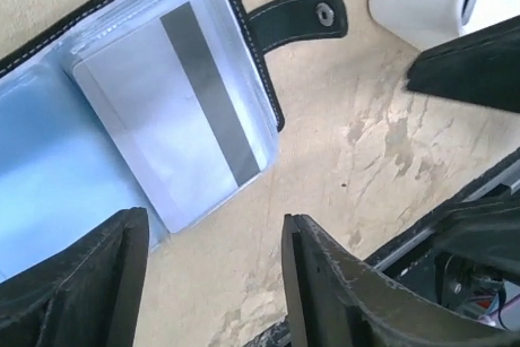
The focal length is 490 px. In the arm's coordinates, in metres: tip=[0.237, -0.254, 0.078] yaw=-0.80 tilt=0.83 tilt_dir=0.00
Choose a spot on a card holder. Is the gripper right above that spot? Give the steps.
Card holder: at (121, 116)
Spot straight below the gripper: (134, 169)
Offset right in the image ≈ -0.005 m
Offset up in the image ≈ 0.023 m
Image right, in the arm's axes = (cos(yaw), sin(yaw)) = (cos(-0.80), sin(-0.80)) = (0.697, -0.717)
Image up, in the arm's axes = (-sin(yaw), cos(yaw)) = (0.717, 0.697)
Move = offset right × image right + offset up × image up = -0.005 × (0.697, -0.717) + 0.023 × (0.717, 0.697) = (0.013, 0.020) m
Target = tip + move = (0.237, -0.254) + (0.013, 0.020) = (0.250, -0.234) m
Distance to move = √(0.013² + 0.020²) = 0.024 m
Lined up (within 0.02 m)? 0.024 ≥ 0.02, so no
